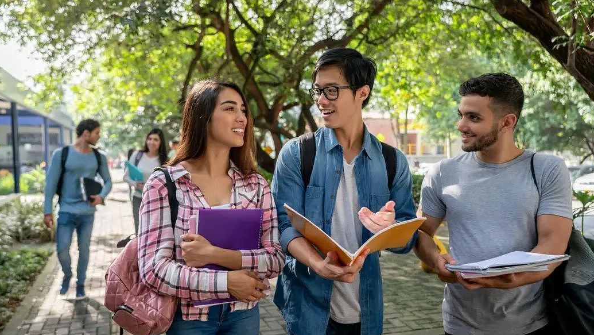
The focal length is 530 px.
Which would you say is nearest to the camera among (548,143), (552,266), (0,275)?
(552,266)

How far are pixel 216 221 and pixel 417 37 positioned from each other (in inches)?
401

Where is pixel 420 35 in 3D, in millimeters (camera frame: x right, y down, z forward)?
(2621, -2793, 11359)

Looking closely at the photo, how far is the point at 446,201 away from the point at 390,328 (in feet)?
10.8

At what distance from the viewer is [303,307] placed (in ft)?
8.12

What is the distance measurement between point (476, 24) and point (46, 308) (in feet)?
29.3

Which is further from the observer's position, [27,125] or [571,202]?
[27,125]

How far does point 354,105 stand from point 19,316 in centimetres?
520

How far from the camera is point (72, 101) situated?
1755cm

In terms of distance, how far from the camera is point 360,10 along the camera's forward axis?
902 cm

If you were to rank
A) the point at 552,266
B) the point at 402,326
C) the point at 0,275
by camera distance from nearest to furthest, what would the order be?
the point at 552,266, the point at 402,326, the point at 0,275

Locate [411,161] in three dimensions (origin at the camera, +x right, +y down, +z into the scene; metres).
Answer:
(9.21, -0.46, 43.17)

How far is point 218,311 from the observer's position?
2400mm

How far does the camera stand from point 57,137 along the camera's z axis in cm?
2932

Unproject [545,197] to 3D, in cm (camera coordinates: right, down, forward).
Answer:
(115, 14, 248)

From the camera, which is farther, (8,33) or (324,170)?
(8,33)

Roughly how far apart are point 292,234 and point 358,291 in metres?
0.43

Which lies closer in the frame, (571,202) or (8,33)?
(571,202)

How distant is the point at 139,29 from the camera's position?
360 inches

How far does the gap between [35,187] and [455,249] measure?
20.5m

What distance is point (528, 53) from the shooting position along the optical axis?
31.5 ft

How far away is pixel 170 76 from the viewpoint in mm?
14059

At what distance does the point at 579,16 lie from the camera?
4924 mm
